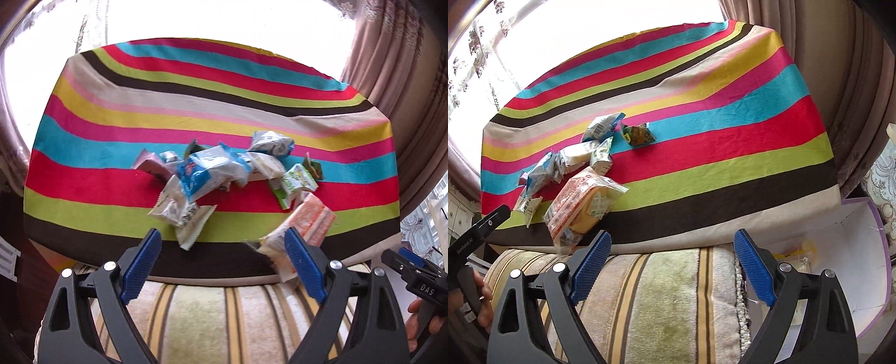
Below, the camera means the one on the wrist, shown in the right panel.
- So how far away from us is the striped cushion at x=661, y=302 in this picture? Reply in plain English.
- Somewhere near 4.7in.
- Estimate the small green packet at x=640, y=134's real width, not how big it looks in the image. Reply in plain English.
- My estimate is 1.8in.
- i need the depth for the small green packet at x=640, y=134
Reply in plain English.
- Its depth is about 10.4in.
